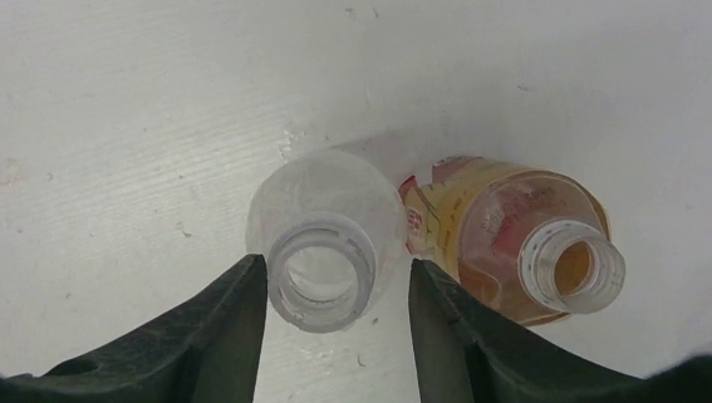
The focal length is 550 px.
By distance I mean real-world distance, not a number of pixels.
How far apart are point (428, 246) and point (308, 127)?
0.410ft

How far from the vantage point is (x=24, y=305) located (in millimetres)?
340

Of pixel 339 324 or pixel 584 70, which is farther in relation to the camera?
pixel 584 70

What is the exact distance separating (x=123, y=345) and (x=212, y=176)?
265 millimetres

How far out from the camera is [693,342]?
0.377 meters

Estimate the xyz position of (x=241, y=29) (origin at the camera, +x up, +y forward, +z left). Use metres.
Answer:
(0.106, 0.334, 0.071)

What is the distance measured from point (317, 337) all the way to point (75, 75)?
8.77 inches

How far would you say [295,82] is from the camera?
0.340 meters

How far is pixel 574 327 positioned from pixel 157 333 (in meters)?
0.340

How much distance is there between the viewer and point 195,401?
7.5 centimetres

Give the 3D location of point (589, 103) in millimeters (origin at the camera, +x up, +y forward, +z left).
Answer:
(64, 355, -152)

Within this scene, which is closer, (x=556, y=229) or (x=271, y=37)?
(x=556, y=229)

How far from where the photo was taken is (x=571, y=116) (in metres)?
0.355

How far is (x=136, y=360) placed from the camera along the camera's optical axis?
0.075 meters

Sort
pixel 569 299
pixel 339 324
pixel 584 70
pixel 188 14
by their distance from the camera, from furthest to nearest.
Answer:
pixel 584 70, pixel 188 14, pixel 569 299, pixel 339 324

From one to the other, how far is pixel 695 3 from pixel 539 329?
0.237m

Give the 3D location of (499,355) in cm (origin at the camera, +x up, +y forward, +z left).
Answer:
(-2.3, 8.0, -2.1)

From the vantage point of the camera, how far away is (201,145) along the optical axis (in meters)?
0.339

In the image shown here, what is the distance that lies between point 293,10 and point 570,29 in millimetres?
177

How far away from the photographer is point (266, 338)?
0.354 m

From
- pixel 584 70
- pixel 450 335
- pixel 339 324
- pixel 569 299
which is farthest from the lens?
pixel 584 70

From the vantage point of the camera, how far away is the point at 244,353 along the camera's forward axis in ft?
0.372

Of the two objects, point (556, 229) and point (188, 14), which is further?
point (188, 14)
